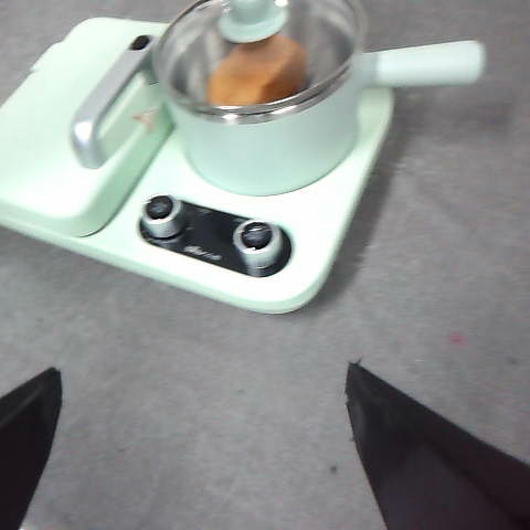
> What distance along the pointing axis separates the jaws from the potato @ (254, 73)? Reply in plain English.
Looking down the gripper's axis, the fingertips are behind the potato @ (254, 73) by 290 mm.
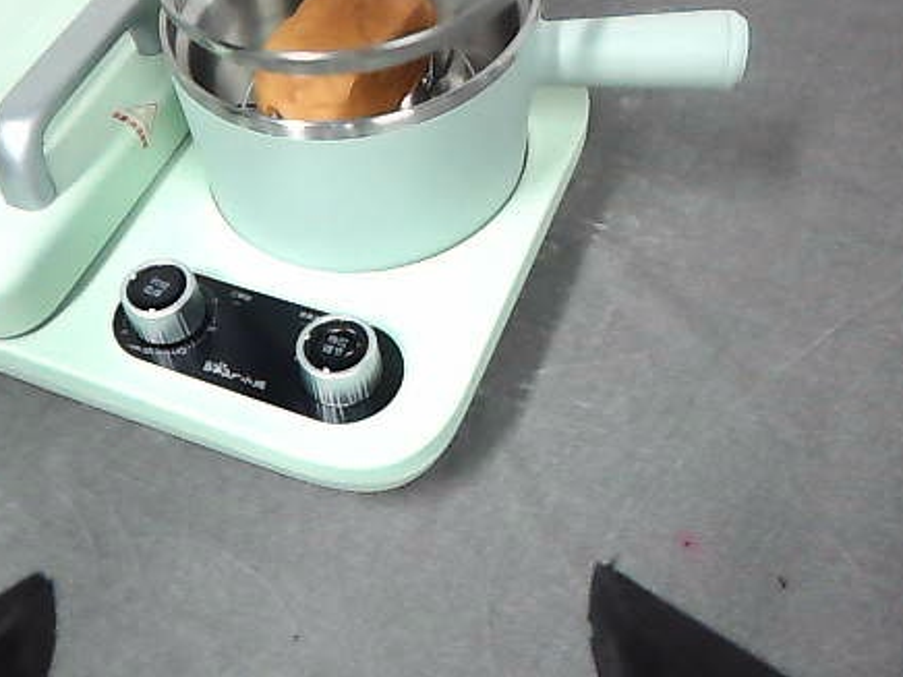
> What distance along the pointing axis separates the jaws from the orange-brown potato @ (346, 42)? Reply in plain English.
Looking down the gripper's axis, the fingertips are behind the orange-brown potato @ (346, 42) by 289 mm.
